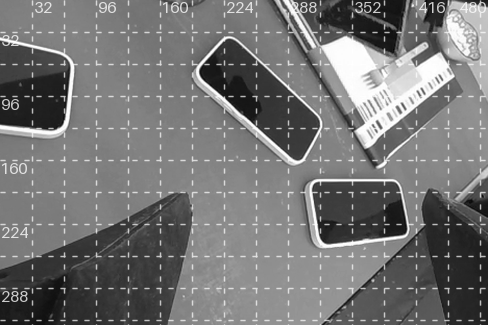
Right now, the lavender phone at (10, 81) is 0.28 meters from the gripper tips.
